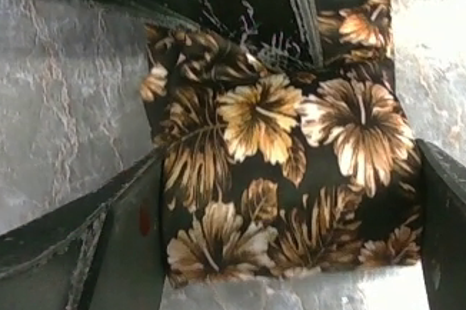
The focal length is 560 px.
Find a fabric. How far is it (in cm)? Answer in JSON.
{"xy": [290, 175], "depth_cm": 14.0}
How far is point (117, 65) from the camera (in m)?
0.183
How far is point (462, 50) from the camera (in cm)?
18.6
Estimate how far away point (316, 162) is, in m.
0.141
